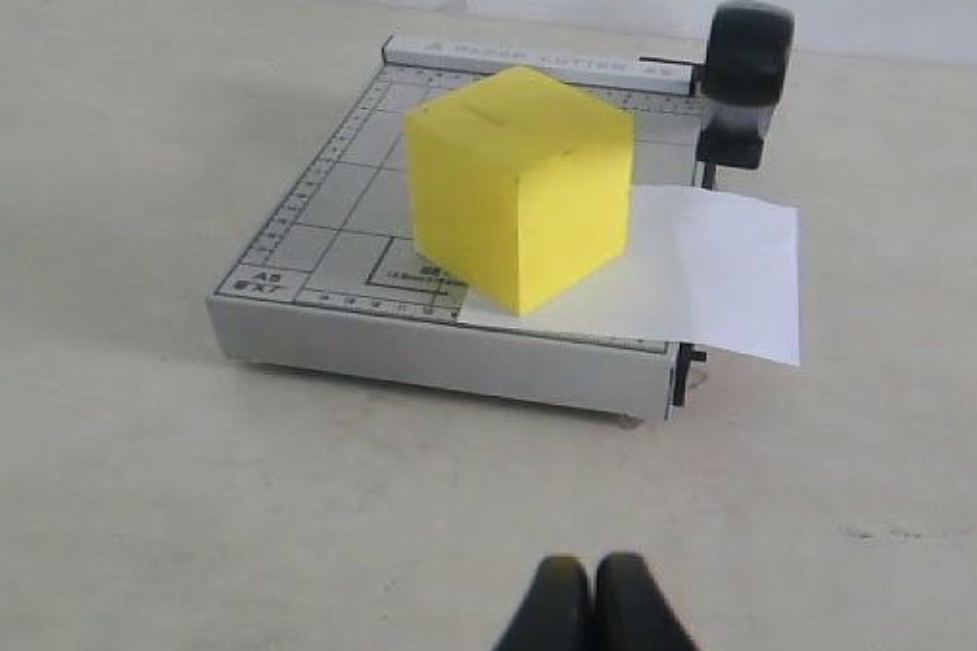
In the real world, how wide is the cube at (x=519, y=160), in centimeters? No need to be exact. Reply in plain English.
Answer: Close to 8cm.
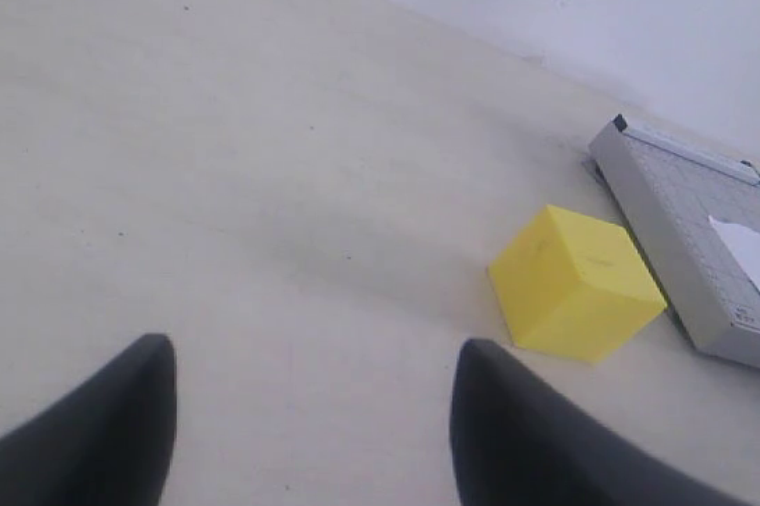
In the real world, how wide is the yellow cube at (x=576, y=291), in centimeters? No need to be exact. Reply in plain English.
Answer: Close to 9cm.
